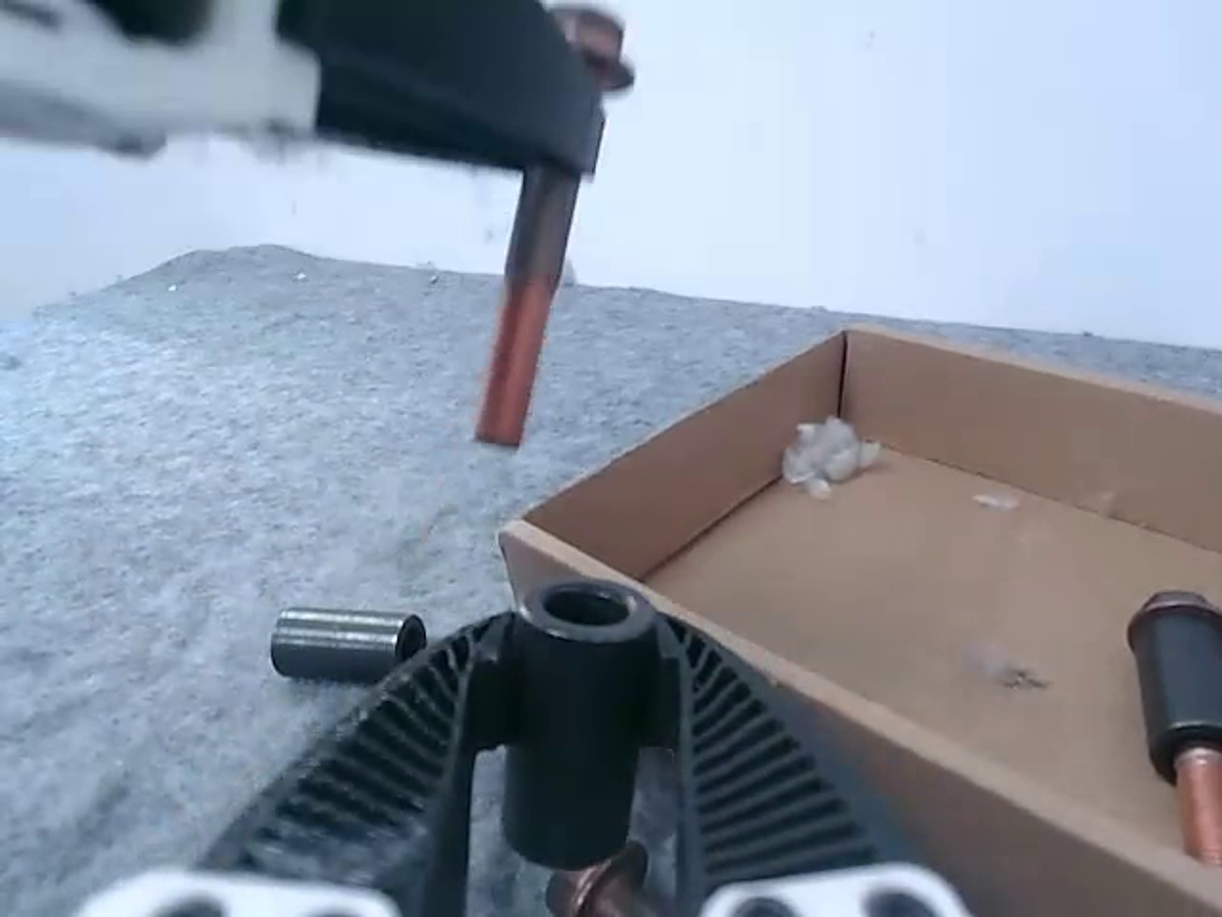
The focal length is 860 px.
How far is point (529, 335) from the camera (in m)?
0.128
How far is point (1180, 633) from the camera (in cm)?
18.2
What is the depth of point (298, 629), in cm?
20.2
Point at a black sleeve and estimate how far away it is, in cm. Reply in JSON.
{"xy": [577, 747], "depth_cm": 11.3}
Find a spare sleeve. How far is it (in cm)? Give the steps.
Pixel: (346, 644)
Edges: (346, 682), (350, 609)
Size in the image = sqrt((350 - 346)^2 + (682 - 609)^2) = 73 px
True size ≈ 1.7 cm
Depth = focal length * true size / size in the image = 860 * 1.7 / 73 = 20.0 cm
